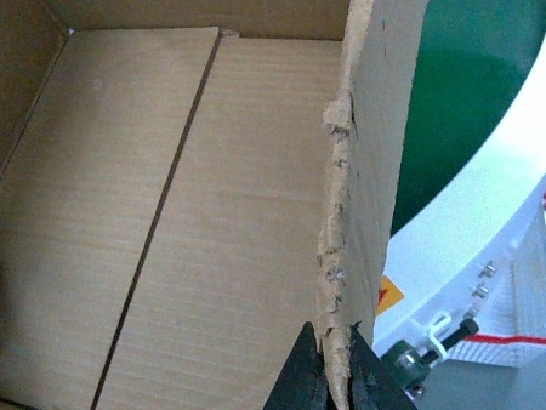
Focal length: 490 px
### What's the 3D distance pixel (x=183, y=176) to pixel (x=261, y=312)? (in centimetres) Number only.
11.2

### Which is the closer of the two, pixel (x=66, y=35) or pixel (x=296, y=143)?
pixel (x=296, y=143)

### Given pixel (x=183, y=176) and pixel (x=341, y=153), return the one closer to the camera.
pixel (x=341, y=153)

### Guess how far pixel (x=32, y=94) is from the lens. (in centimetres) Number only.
39.3

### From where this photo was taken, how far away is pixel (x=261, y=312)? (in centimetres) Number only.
28.1

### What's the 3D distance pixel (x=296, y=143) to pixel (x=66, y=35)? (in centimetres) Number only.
23.3

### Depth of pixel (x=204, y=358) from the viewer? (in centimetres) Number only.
27.6

